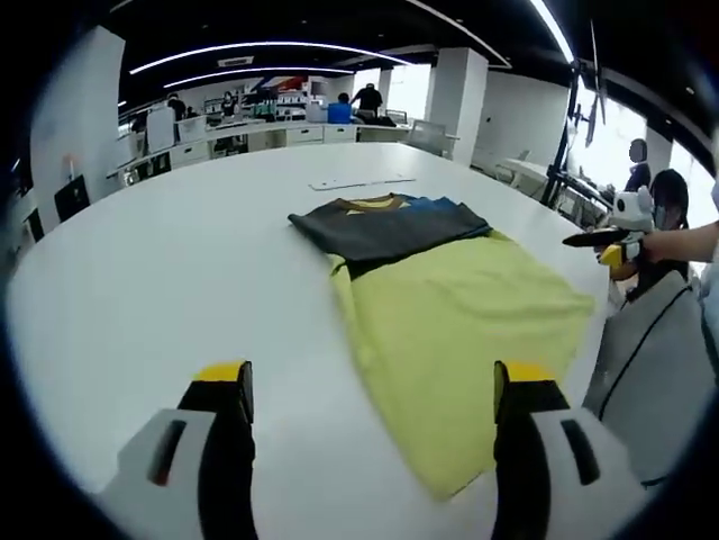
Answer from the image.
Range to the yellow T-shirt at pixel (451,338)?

Depth: 21 cm.

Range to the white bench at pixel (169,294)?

Depth: 21 cm.

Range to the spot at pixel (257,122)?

Depth: 329 cm.

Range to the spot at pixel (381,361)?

Depth: 18 cm.

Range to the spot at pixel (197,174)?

Depth: 58 cm.

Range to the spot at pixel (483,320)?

Depth: 23 cm.

